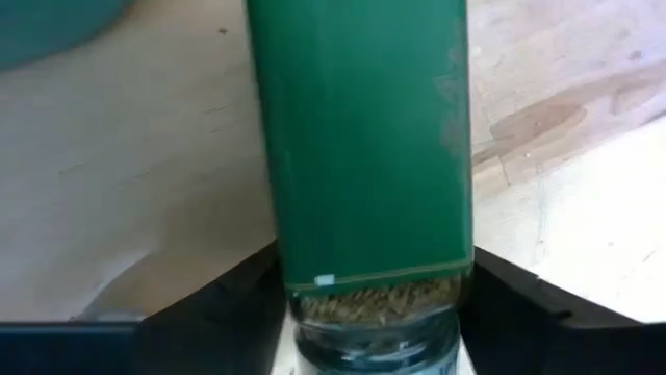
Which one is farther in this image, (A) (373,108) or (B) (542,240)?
(B) (542,240)

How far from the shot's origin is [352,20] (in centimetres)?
6.3

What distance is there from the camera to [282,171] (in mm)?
68

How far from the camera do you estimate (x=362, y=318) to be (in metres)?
0.07

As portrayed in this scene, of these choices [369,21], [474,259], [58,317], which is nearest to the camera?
[369,21]

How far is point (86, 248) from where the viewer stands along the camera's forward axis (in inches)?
4.15

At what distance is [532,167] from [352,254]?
0.263 ft

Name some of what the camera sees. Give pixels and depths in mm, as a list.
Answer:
- green-labelled spice jar (358,156): 68 mm

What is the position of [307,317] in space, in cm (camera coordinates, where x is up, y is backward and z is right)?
(-2.8, -7.5, -0.6)

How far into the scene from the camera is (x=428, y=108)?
0.221ft

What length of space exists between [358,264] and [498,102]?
7.5cm

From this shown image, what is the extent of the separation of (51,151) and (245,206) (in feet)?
0.19

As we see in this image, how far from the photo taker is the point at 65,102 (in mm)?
96

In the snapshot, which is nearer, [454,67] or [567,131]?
[454,67]

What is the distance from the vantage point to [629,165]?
118 mm

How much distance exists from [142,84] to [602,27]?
0.14 m

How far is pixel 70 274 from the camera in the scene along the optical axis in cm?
10.7

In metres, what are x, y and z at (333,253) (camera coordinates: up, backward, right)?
(-0.013, -0.070, -0.001)
